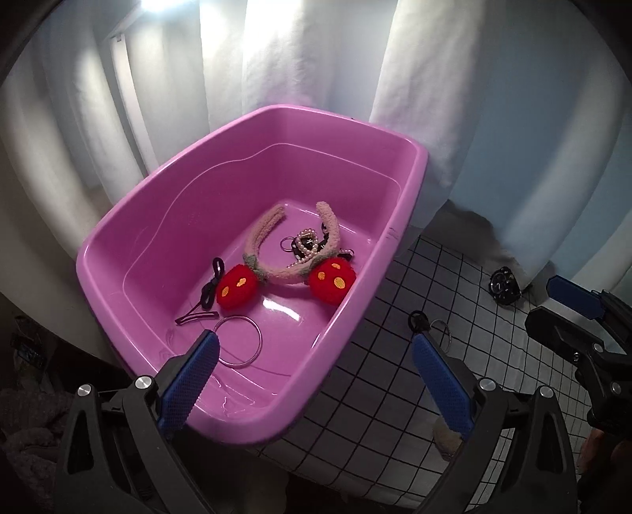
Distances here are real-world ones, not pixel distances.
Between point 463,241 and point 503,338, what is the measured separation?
19.0 centimetres

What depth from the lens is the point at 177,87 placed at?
327mm

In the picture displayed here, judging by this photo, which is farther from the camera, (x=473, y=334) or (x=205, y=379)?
(x=473, y=334)

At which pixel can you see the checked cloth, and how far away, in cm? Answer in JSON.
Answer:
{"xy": [395, 356], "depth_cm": 29.6}

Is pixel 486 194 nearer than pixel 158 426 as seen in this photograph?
No

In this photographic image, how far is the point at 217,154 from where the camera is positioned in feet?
0.889

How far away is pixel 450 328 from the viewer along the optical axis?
31.8 cm

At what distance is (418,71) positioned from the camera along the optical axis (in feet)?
0.602

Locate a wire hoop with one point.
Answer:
(444, 334)

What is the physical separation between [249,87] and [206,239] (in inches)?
9.56

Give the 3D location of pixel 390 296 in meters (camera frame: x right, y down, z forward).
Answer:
(0.108, 0.047, 0.347)

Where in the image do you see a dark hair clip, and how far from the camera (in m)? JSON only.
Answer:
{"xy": [198, 316], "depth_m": 0.309}

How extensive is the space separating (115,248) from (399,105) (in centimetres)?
35.8

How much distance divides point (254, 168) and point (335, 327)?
0.301 m

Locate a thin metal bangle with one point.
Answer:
(239, 342)

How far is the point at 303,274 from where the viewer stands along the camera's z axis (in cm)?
30.4

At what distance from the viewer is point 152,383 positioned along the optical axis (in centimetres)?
6.2

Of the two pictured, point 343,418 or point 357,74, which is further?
point 357,74

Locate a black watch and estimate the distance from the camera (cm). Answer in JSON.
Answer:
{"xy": [505, 286], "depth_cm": 31.7}

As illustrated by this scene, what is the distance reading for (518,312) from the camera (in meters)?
0.329

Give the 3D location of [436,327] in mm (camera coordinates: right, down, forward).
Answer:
(176, 93, 319)

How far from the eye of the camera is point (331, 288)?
0.275 meters

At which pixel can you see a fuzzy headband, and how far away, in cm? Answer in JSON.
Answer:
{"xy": [287, 273], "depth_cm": 30.8}
